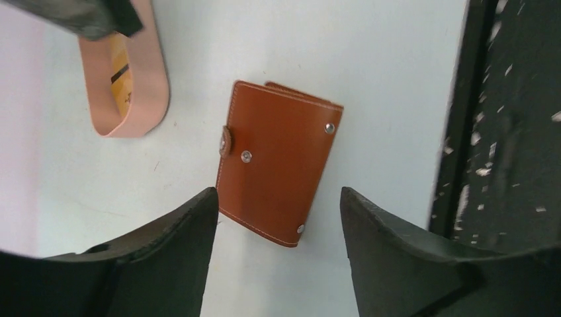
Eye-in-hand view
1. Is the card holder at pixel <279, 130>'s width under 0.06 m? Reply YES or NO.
NO
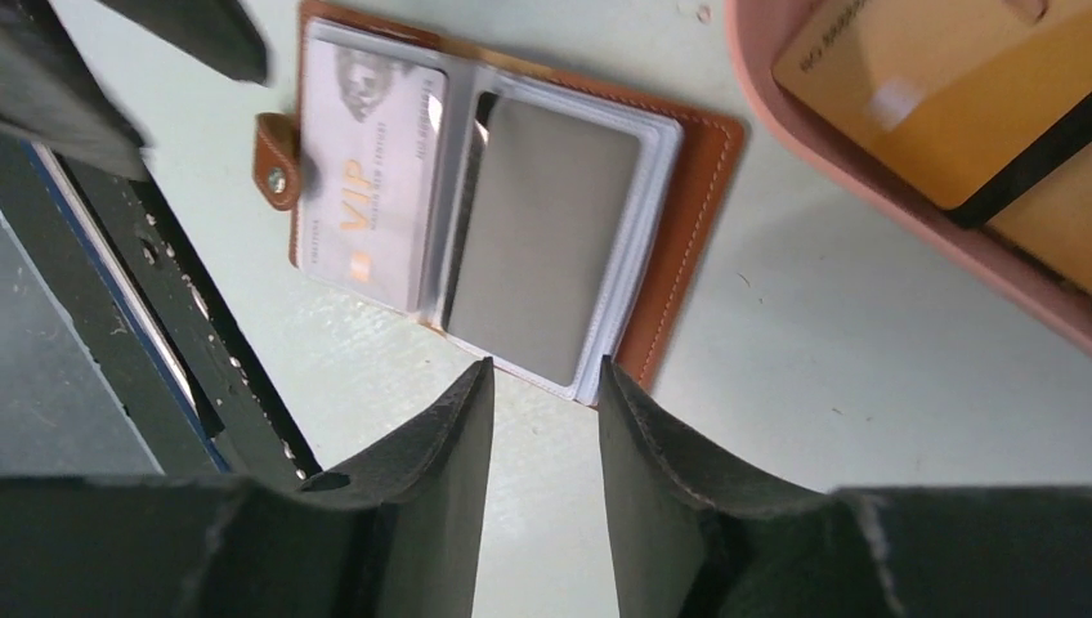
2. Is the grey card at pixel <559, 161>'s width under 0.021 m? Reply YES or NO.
NO
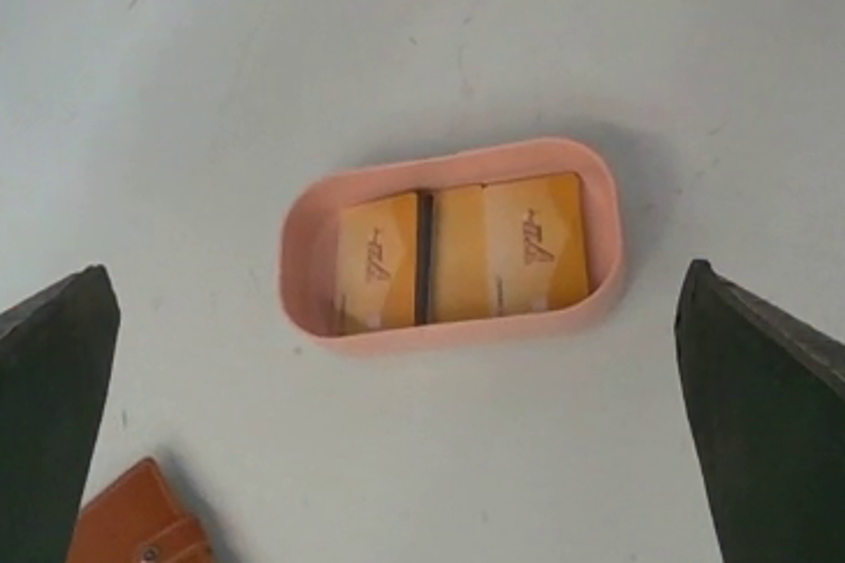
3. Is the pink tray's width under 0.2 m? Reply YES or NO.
YES
